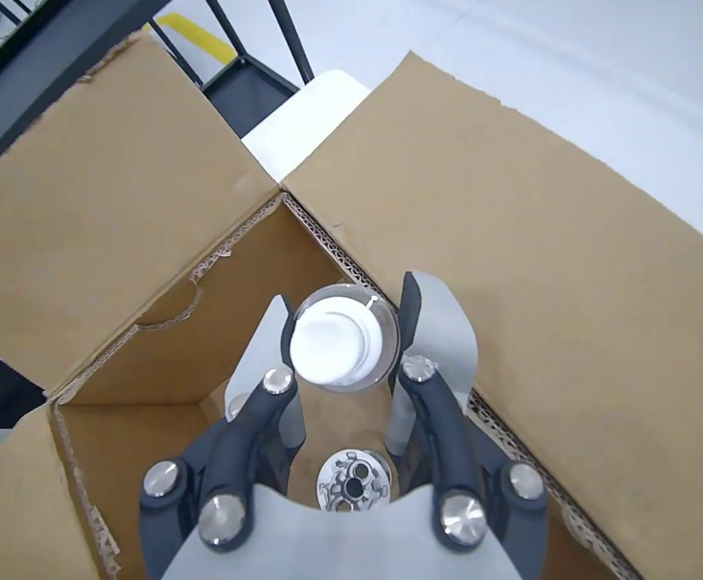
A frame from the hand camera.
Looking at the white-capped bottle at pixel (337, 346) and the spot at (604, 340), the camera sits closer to the white-capped bottle at pixel (337, 346).
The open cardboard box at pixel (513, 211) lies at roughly 165 millimetres from the camera.
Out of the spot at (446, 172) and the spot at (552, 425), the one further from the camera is the spot at (446, 172).
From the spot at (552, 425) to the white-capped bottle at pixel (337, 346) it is 114 millimetres.
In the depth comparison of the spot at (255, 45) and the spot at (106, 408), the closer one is the spot at (106, 408).
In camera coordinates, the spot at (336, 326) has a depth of 92 millimetres.
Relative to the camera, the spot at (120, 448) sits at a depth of 244 millimetres.
